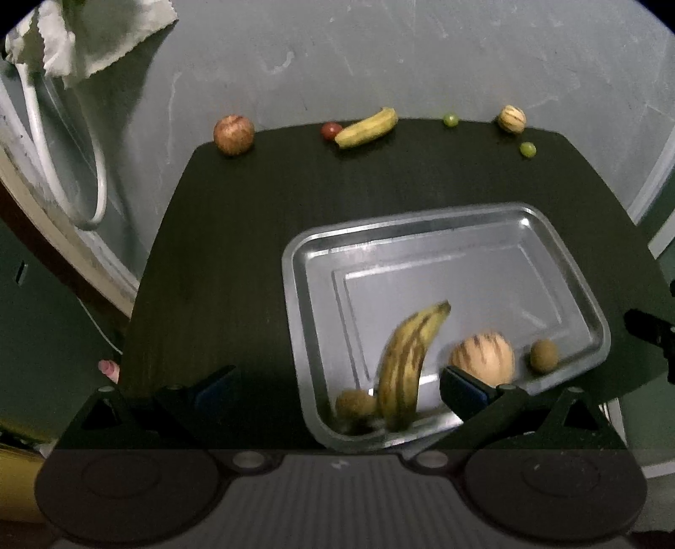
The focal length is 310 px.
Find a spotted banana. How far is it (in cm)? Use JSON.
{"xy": [407, 359], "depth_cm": 21.9}
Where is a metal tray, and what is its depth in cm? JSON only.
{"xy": [528, 219], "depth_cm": 32.1}
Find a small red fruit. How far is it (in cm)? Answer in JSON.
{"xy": [331, 129], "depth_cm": 40.8}
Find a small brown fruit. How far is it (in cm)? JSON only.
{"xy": [542, 357], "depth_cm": 21.8}
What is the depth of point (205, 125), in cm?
44.6
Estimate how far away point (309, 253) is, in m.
0.31
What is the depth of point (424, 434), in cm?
20.3
